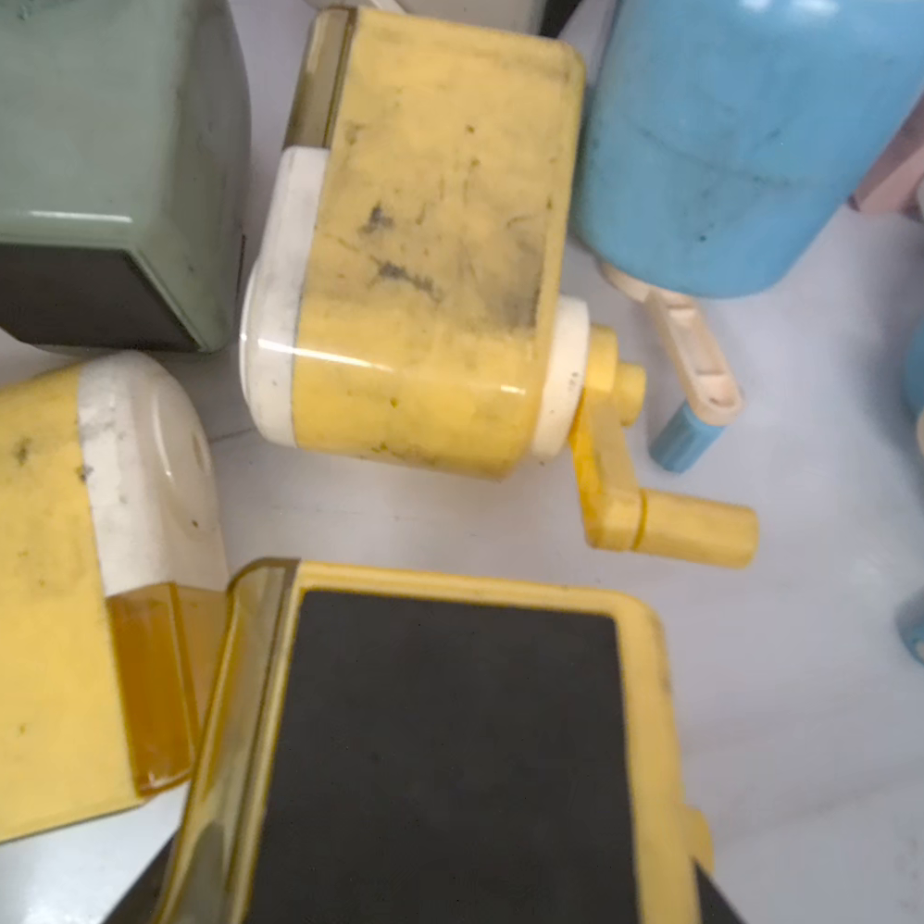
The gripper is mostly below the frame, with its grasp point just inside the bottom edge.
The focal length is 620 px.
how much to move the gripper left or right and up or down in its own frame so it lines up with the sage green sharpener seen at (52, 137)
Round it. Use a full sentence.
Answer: The in-plane displacement from the gripper axis to the sage green sharpener seen at (52, 137) amounts to 0.06 m left and 0.09 m up.
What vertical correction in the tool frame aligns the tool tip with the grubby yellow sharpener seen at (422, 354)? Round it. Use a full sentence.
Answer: For the arm to point straight at the grubby yellow sharpener seen at (422, 354), its up/down shift in the tool frame is 0.06 m up.
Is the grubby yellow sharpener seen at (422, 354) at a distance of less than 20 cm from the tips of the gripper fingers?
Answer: Yes.
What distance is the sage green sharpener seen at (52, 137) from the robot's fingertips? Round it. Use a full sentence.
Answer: The sage green sharpener seen at (52, 137) lies roughly 0.13 m from the fingertips.
